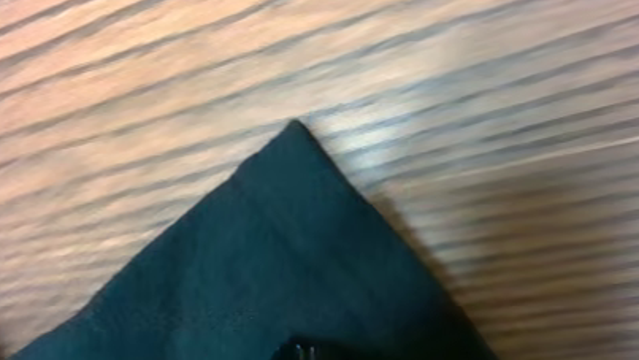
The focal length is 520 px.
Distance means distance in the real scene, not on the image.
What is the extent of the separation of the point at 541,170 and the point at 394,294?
0.118 ft

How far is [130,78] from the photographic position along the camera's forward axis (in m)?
0.119

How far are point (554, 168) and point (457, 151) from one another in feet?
0.058

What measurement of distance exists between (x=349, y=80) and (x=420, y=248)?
0.122 ft

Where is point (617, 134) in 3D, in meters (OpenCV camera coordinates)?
(0.054, -0.008, 0.095)

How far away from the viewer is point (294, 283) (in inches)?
4.07

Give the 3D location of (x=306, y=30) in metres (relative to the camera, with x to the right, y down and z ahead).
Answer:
(-0.003, -0.032, 0.111)

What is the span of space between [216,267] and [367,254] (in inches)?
1.25

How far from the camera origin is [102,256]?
11.4 centimetres

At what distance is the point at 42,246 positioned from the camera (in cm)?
11.8

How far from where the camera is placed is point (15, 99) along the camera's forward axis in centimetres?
12.6

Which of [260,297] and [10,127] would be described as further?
[10,127]

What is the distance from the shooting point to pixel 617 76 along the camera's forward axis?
9.6 centimetres

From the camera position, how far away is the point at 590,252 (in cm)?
9.3

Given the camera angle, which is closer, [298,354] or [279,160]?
[298,354]

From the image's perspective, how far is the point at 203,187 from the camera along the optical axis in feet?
0.365

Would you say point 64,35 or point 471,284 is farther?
point 64,35

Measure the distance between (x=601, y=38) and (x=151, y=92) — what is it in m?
0.094

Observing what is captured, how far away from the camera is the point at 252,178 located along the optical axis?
10.8 cm

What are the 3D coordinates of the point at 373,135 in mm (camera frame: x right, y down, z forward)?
(11, -9, 105)

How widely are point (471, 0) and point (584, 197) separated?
0.145 ft
